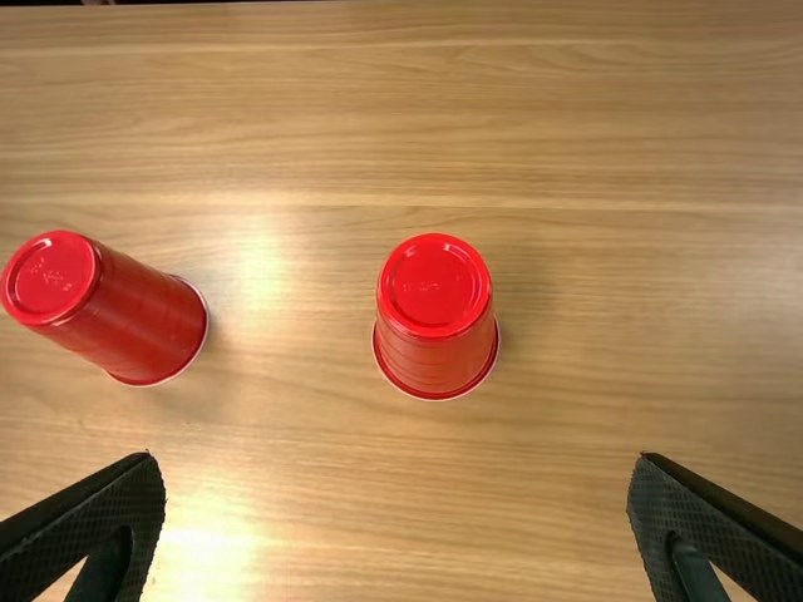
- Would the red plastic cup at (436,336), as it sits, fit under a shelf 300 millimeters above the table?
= yes
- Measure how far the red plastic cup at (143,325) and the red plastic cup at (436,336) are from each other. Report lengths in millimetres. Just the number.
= 207
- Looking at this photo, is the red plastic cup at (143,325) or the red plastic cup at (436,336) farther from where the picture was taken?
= red plastic cup at (143,325)
